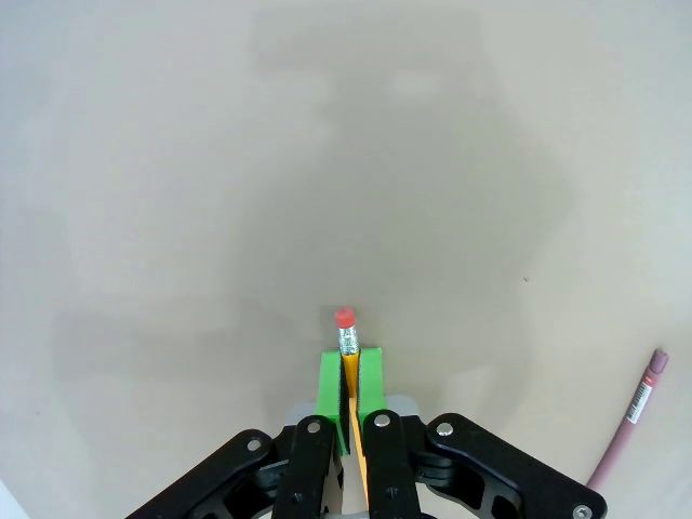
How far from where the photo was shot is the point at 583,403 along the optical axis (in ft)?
0.554

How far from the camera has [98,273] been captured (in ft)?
0.493

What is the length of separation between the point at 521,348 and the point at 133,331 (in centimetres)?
17.4

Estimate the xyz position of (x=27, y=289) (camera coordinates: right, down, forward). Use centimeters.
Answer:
(-16.7, 1.1, 15.6)

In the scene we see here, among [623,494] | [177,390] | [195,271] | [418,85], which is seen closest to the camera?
[418,85]

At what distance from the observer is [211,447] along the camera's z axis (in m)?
0.185

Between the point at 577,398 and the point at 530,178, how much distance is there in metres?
0.116

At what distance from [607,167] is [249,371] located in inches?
6.78

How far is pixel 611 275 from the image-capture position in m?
0.143

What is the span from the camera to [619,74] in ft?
0.371

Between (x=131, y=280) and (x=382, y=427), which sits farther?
(x=131, y=280)

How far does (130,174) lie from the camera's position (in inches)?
5.30

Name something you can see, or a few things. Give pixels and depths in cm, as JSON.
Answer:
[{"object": "pink stick", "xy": [629, 415], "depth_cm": 16.9}]

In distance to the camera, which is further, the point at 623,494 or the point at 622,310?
the point at 623,494

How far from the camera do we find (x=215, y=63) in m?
0.120

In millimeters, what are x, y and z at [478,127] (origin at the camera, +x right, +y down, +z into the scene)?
(45, -49, 125)

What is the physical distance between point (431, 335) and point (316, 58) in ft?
0.372

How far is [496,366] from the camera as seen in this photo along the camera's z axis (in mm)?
160
